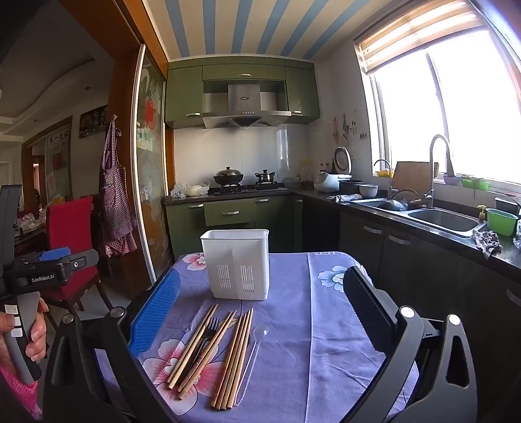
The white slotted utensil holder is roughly 13.9 centimeters across.
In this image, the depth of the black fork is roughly 30.8 centimeters.
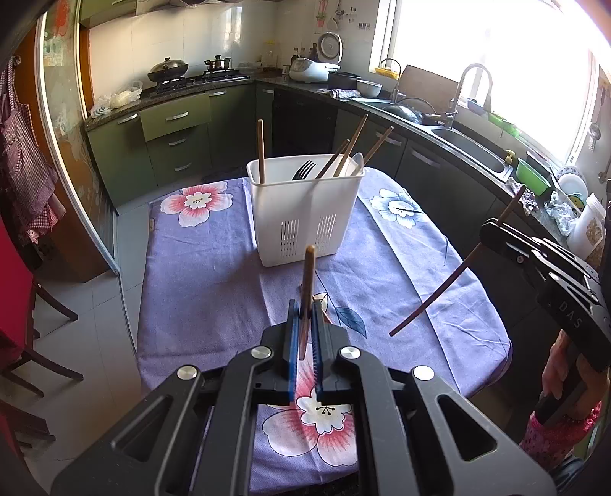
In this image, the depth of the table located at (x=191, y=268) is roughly 35.2 centimeters.
